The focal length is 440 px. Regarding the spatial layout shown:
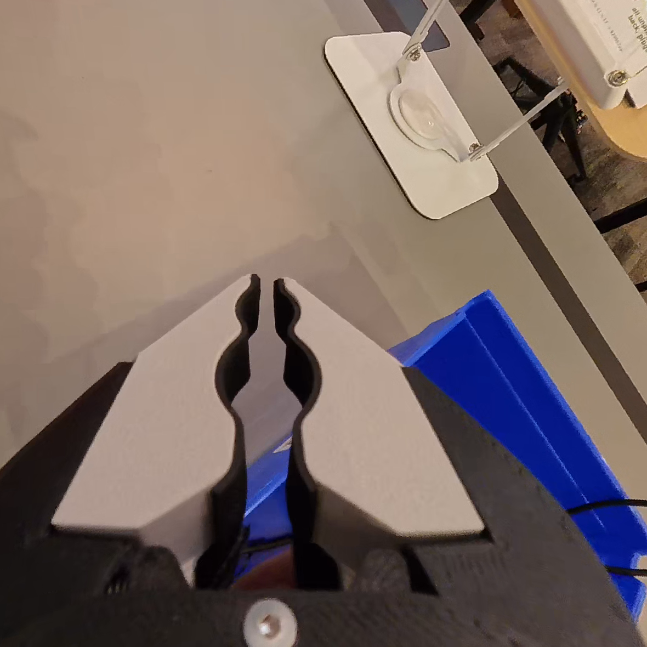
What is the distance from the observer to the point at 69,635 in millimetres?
45

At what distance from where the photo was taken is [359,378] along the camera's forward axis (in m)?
0.093

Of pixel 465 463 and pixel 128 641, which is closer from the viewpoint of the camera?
pixel 128 641

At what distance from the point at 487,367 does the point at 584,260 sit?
0.371m

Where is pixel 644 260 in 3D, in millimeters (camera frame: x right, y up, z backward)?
(1574, 317, -2439)

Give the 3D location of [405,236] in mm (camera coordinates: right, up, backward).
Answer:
(77, 86, -452)

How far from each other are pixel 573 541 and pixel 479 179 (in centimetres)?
53.6

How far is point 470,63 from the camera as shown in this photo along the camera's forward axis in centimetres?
63.2

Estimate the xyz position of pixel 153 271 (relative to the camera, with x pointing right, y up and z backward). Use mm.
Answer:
(-121, 37, -297)

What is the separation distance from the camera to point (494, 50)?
2.273 m

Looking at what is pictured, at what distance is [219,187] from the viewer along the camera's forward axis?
349 mm

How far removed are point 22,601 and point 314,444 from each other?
0.152ft

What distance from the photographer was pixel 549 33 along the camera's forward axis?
367 millimetres

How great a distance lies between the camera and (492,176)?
0.561 meters

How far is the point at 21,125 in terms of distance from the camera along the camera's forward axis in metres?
0.275

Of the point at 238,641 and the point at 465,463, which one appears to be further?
the point at 465,463

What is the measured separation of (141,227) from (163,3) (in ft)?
0.736

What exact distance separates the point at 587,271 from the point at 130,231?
1.871 feet

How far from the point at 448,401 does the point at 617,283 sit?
67.3 cm

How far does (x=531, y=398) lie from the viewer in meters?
0.335
